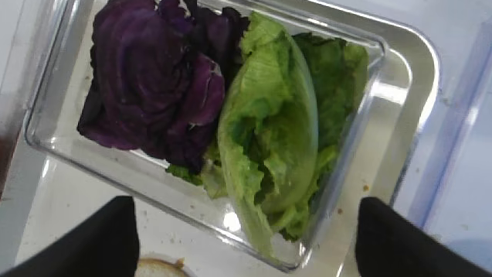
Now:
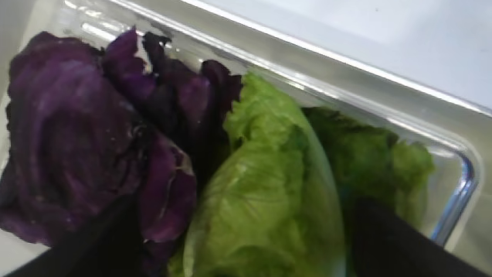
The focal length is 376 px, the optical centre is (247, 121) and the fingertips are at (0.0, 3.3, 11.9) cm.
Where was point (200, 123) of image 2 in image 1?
[223, 47]
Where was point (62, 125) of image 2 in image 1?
[135, 51]
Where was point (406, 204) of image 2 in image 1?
[352, 78]
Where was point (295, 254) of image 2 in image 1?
[286, 101]
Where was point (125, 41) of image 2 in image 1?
out of view
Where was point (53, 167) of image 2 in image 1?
[131, 80]
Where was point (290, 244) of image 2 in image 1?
[283, 96]
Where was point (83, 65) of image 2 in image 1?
[148, 11]
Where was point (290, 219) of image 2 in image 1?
[283, 84]
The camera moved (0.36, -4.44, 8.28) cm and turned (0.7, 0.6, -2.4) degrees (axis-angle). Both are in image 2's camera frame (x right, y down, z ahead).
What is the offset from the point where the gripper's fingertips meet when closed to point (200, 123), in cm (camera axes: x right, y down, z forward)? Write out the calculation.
Same point in image 1: (223, 47)
Lens distortion: small
Corrected for the turn = (223, 47) rotated by (-0.7, -0.6, 2.4) degrees = (222, 51)
Disparity in y = 51 - 123 = -72 px
Pixels from centre = 51 - 121 = -70 px
Depth = (focal length × move down - pixels from centre × move ahead) / disparity = (376 × (-4.44) - (-70) × 8.28) / (-72) = (-1669.44 - (-579.6)) / (-72) = -1089.84 / (-72) = 15.1 cm
Right of the camera = (x - centre x) × depth / focal length = (200 - 247) × 15.1 / 376 = -1.9 cm
Down from the camera = (y - centre y) × depth / focal length = (123 - 121) × 15.1 / 376 = 0.1 cm
Offset = (right, down, depth) - fingertips = (-1.9, 0.1, 15.1) - (0.0, 3.3, 11.9) = (-1.9, -3.2, 3.2) cm
Between the fingers? no
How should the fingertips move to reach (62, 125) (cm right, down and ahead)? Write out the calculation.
Same point in image 1: (135, 51)
Lens distortion: small
Corrected for the turn = (135, 51) rotated by (-0.7, -0.6, 2.4) degrees = (134, 51)
Disparity in y = 51 - 125 = -74 px
Pixels from centre = 51 - 121 = -70 px
Depth = (focal length × move down - pixels from centre × move ahead) / disparity = (376 × (-4.44) - (-70) × 8.28) / (-74) = (-1669.44 - (-579.6)) / (-74) = -1089.84 / (-74) = 14.7 cm
Right of the camera = (x - centre x) × depth / focal length = (62 - 247) × 14.7 / 376 = -7.2 cm
Down from the camera = (y - centre y) × depth / focal length = (125 - 121) × 14.7 / 376 = 0.2 cm
Offset = (right, down, depth) - fingertips = (-7.2, 0.2, 14.7) - (0.0, 3.3, 11.9) = (-7.2, -3.1, 2.8) cm
Between the fingers? no
